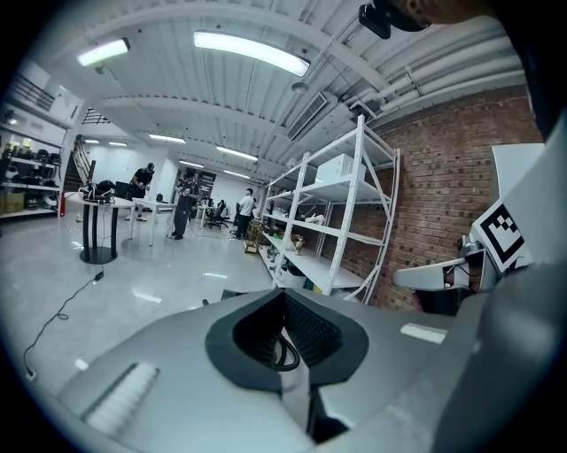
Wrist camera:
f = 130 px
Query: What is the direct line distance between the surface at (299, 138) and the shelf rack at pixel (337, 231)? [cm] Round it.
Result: 230 cm.
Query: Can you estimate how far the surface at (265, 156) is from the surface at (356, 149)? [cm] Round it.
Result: 402 cm.
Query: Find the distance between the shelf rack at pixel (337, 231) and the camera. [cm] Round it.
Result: 91 cm.
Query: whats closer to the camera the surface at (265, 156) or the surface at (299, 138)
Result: The surface at (299, 138).
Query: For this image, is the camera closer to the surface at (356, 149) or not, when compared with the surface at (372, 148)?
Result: Yes.
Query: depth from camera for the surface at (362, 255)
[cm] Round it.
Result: 136 cm.
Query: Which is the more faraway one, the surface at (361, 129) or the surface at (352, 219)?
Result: The surface at (352, 219).
